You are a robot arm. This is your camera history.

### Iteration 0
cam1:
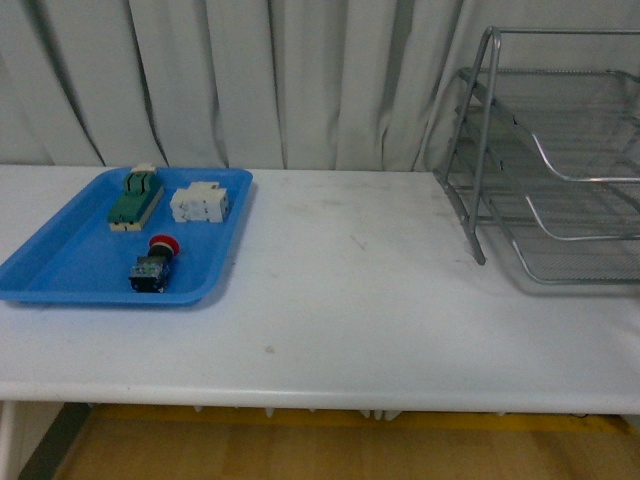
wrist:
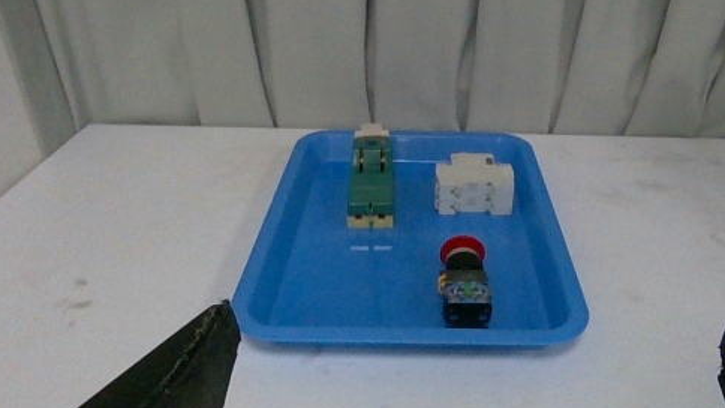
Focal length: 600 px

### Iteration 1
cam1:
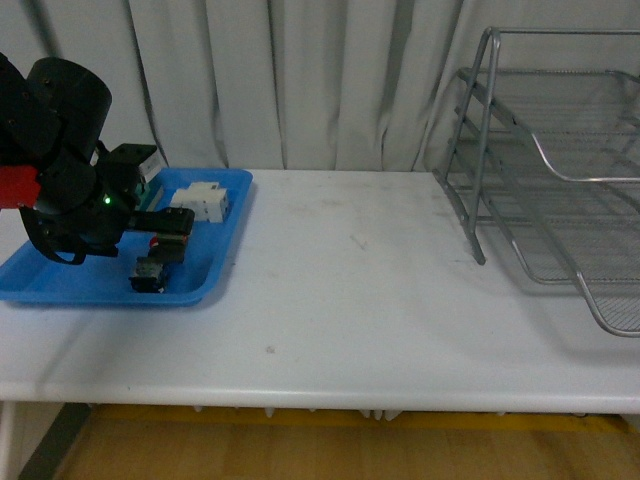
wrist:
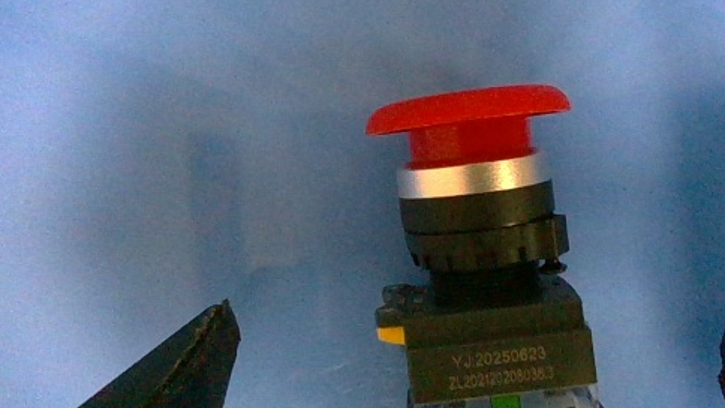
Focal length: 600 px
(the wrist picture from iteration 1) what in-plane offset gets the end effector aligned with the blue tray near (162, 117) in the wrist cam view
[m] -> 0.066 to the left, 0.015 up
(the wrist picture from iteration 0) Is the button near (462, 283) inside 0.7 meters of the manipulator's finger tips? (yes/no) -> yes
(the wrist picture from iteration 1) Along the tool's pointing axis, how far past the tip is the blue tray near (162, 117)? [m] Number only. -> 0.047
